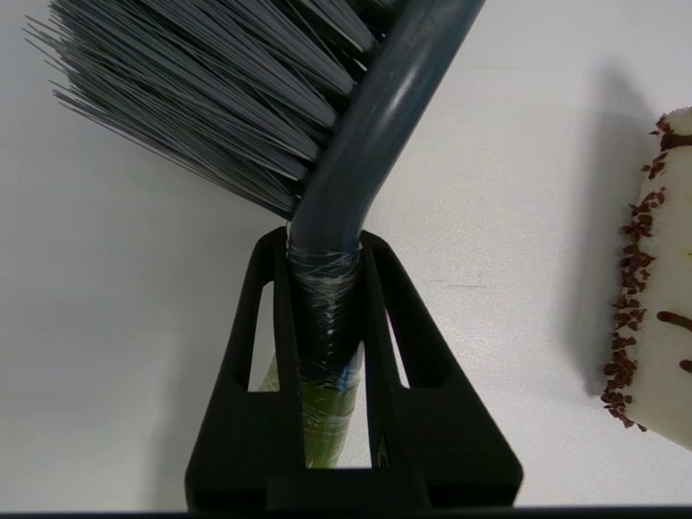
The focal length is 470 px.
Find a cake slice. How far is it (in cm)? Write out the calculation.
Position in the image: (686, 274)
Endpoints: (672, 111), (672, 441)
Size in pixels = 441 - 111 = 330 px
Actual size ≈ 9.8 cm
Distance = focal length * actual size / size in pixels = 470 * 9.8 / 330 = 14.0 cm
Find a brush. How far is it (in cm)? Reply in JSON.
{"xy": [355, 144], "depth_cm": 9.7}
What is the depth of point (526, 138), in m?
0.150
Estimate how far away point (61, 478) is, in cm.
16.1
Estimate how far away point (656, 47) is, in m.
0.147
